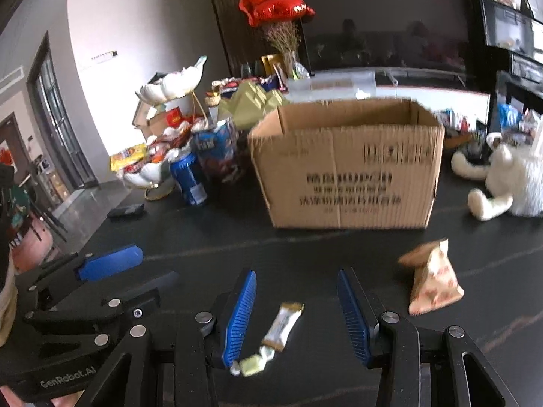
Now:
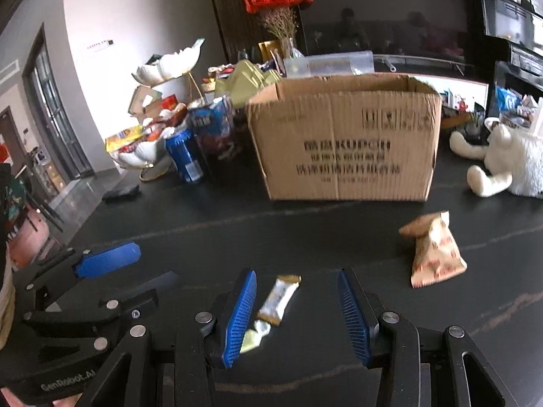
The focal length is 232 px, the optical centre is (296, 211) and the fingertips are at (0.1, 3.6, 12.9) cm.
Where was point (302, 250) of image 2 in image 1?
[304, 278]
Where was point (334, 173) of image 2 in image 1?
[336, 204]
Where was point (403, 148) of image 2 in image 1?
[404, 180]
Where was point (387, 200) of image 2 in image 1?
[388, 228]
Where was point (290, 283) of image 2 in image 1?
[293, 310]
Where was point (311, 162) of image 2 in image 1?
[314, 194]
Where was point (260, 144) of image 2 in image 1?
[263, 176]
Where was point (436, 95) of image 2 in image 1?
[438, 126]
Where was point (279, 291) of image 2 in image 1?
[282, 319]
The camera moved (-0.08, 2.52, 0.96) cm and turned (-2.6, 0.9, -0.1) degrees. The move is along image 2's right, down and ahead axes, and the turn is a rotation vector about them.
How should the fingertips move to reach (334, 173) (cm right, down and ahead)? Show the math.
Match in image 1: (336, 204)
Lens distortion: small
With the camera's turn undone = (336, 204) rotated by (2.6, -0.9, 0.1) degrees = (332, 194)
Parallax in y = 194 - 173 = 21 px
Pixels from centre = 194 - 211 = -17 px
Depth = (focal length · move down - pixels from centre · move ahead) / parallax = (232 · 2.52 - (-17) · 0.96) / 21 = (584.64 - (-16.32)) / 21 = 600.96 / 21 = 28.6 cm
Right of the camera = (x - centre x) · depth / focal length = (334 - 296) · 28.6 / 232 = 4.7 cm
Down from the camera = (y - centre y) · depth / focal length = (173 - 211) · 28.6 / 232 = -4.7 cm
Offset = (right, down, depth) - fingertips = (4.7, -4.7, 28.6) - (0.1, 3.6, 12.9) = (4.6, -8.3, 15.7) cm
Is that point where the fingertips would close? no
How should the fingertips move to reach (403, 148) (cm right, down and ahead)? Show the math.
Match in image 1: (404, 180)
Lens distortion: too large to triangulate
Estimated depth ≈ 24.4 cm
Right of the camera ≈ 12.5 cm
Down from the camera ≈ -7.4 cm
Offset = (right, down, depth) - fingertips = (12.5, -7.4, 24.4) - (0.1, 3.6, 12.9) = (12.4, -11.0, 11.5) cm
Is that point where the fingertips would close? no
